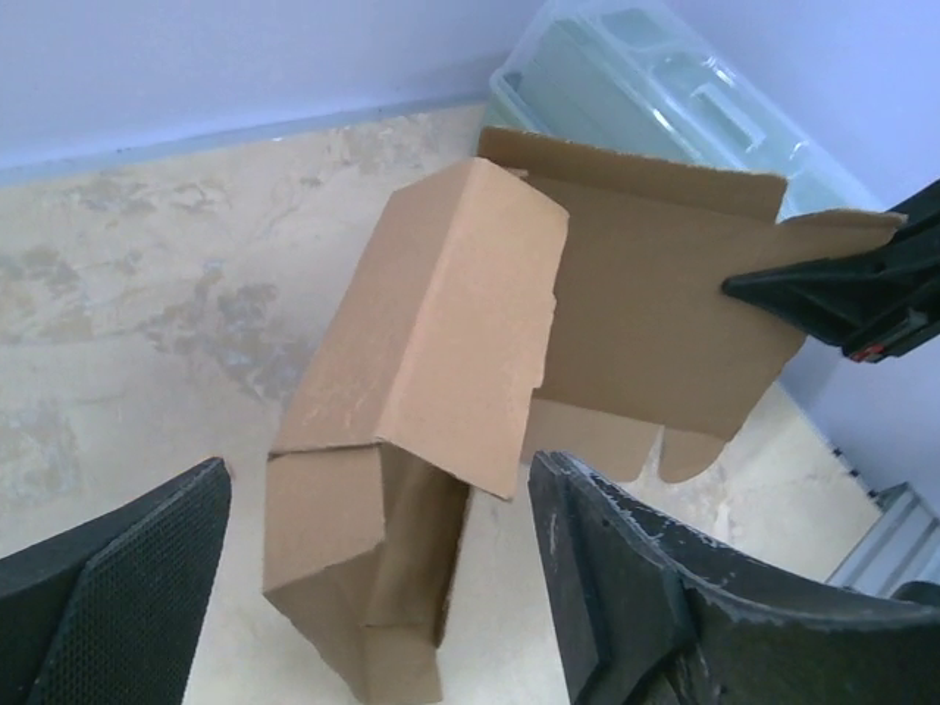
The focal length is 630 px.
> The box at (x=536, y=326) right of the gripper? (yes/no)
yes
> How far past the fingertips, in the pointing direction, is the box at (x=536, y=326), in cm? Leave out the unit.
12.6
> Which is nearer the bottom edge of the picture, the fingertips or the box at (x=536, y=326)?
the fingertips
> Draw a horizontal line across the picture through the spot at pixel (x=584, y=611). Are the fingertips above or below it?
above
